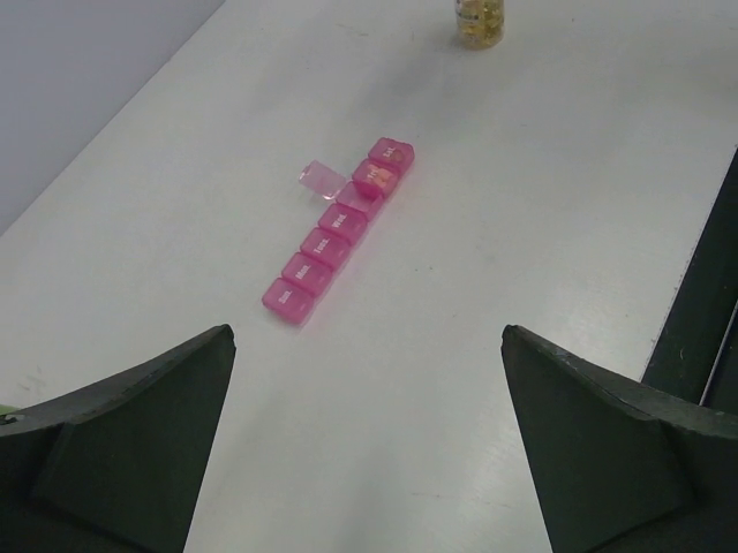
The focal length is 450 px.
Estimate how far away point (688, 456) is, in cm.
6.2
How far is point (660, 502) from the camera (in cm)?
6.8
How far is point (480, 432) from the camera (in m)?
0.313
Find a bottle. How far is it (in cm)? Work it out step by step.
Location: (480, 17)
Edge pixels: (458, 24), (503, 24)
Size in pixels = 503 - 458 = 45 px
True size ≈ 4.7 cm
Depth = focal length · true size / size in pixels = 450 · 4.7 / 45 = 47.0 cm
